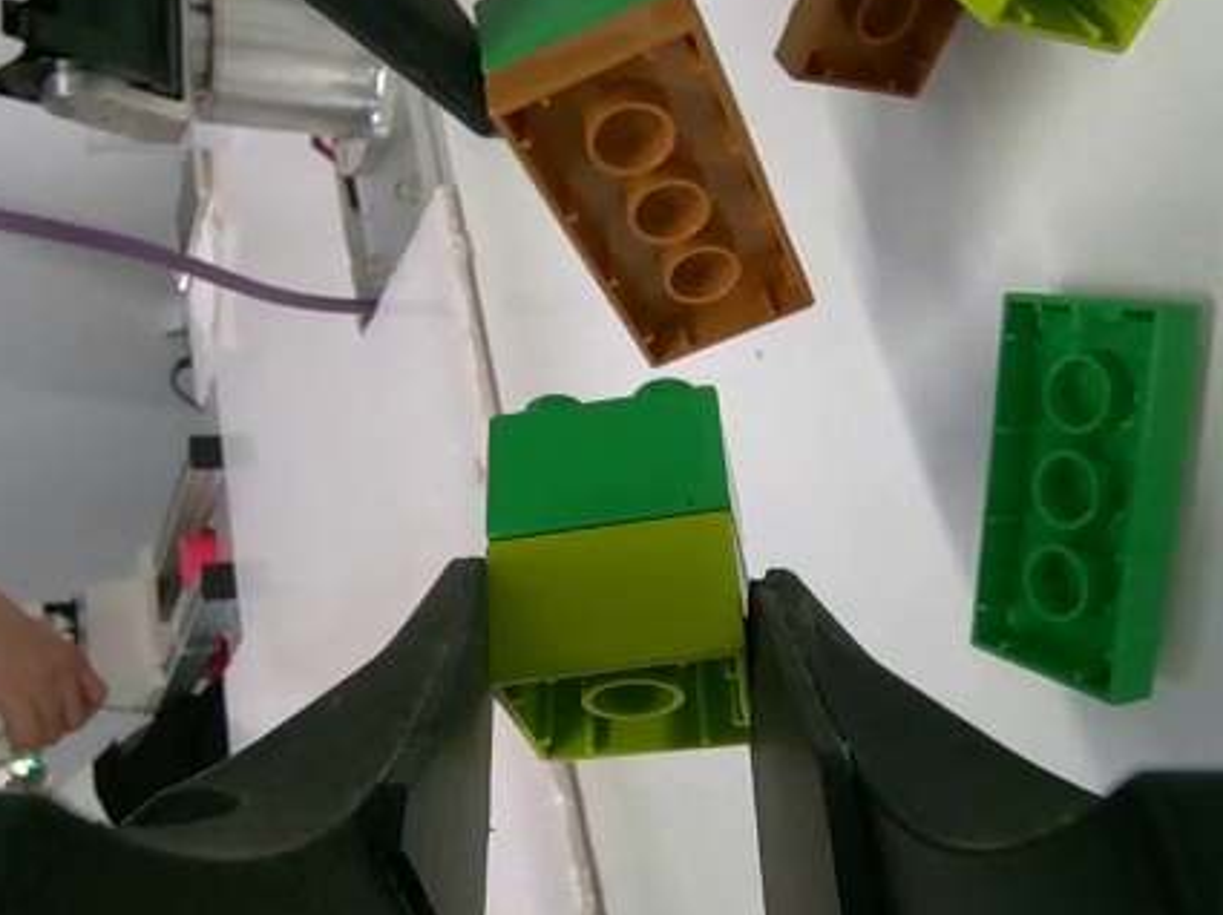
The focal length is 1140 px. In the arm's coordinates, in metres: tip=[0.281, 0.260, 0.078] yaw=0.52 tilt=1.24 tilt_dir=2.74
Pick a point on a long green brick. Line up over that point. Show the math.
Long green brick: at (533, 12)
Going straight down, the gripper lands at: (1053, 553)
Offset right in the picture ≈ -0.022 m
Offset up in the picture ≈ 0.083 m
Picture right, in the arm's axes = (cos(yaw), sin(yaw)) = (cos(0.52), sin(0.52)) = (0.868, 0.497)
Picture up, in the arm's axes = (-sin(yaw), cos(yaw)) = (-0.497, 0.868)
Move = offset right × picture right + offset up × picture up = -0.022 × (0.868, 0.497) + 0.083 × (-0.497, 0.868) = (-0.060, 0.061) m
Goal = tip + move = (0.281, 0.260) + (-0.060, 0.061) = (0.221, 0.321) m
Length of the move = √((-0.060)² + 0.061²) = 0.086 m
Lined up before moving (within 0.02 m)? 0.086 ≥ 0.02, so no
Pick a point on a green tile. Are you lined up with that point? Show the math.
Green tile: at (1097, 372)
Going straight down, the gripper lands at: (1053, 553)
Offset right in the picture ≈ 0.009 m
Offset up in the picture ≈ 0.030 m
Picture right, in the arm's axes = (cos(yaw), sin(yaw)) = (cos(0.52), sin(0.52)) = (0.868, 0.497)
Picture up, in the arm's axes = (-sin(yaw), cos(yaw)) = (-0.497, 0.868)
Move = offset right × picture right + offset up × picture up = 0.009 × (0.868, 0.497) + 0.030 × (-0.497, 0.868) = (-0.007, 0.031) m
Goal = tip + move = (0.281, 0.260) + (-0.007, 0.031) = (0.274, 0.291) m
Length of the move = √((-0.007)² + 0.031²) = 0.032 m
Lined up (within 0.02 m)? 0.032 ≥ 0.02, so no
